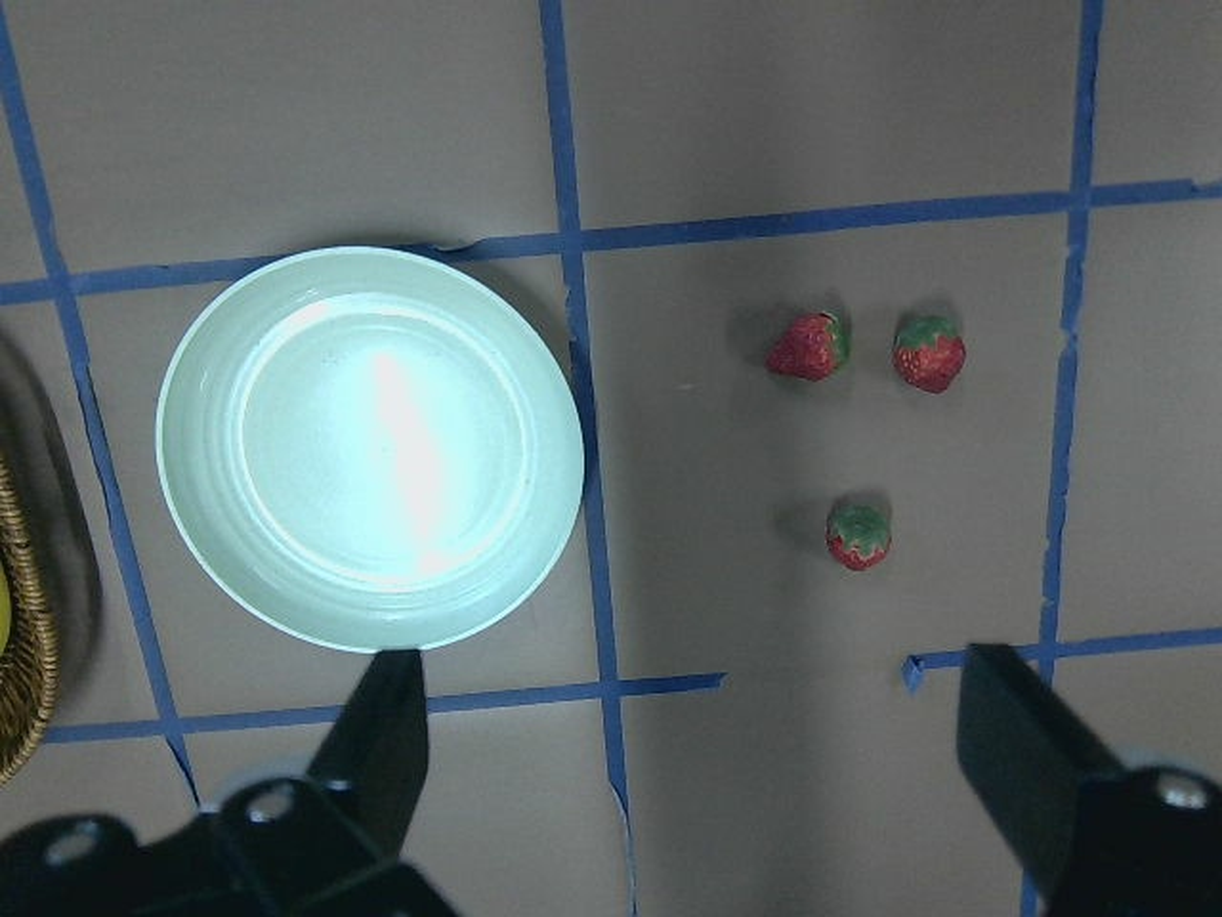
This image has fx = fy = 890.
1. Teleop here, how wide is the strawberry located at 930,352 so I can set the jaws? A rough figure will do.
roughly 3 centimeters
